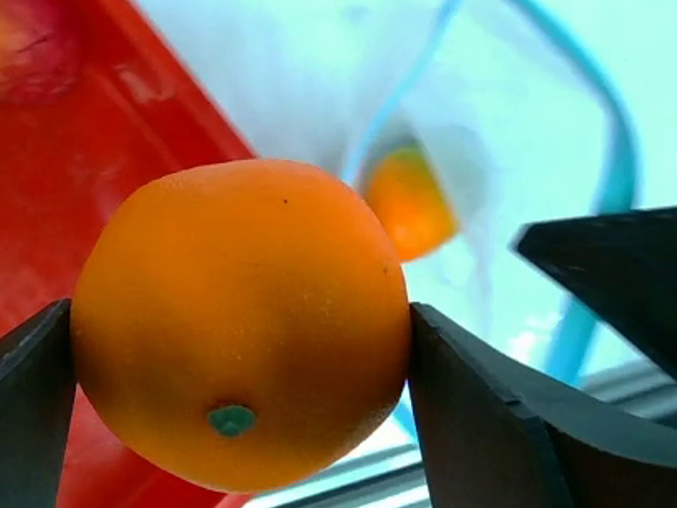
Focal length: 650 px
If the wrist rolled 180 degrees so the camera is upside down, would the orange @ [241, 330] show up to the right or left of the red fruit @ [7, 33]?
left
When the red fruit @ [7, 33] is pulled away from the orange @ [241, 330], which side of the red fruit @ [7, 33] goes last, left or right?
right
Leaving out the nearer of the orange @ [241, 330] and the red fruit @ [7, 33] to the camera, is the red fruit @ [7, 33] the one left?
yes
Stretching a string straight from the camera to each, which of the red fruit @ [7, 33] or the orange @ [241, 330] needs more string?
the red fruit
